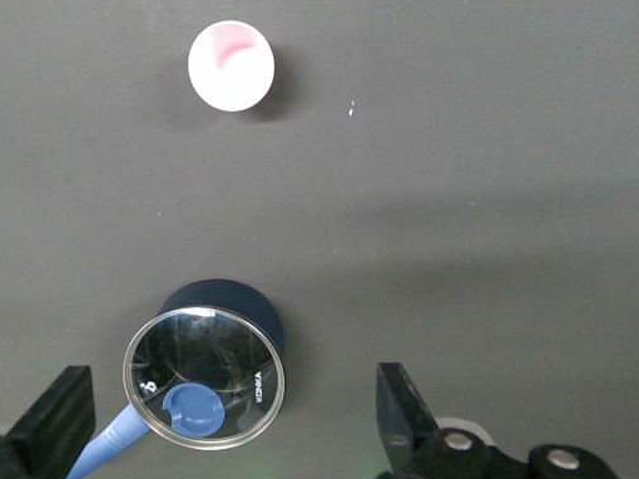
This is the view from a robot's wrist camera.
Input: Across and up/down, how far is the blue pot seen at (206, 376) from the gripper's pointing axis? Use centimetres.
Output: 5.2 left, 13.4 down
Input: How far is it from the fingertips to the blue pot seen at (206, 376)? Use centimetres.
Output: 35.0
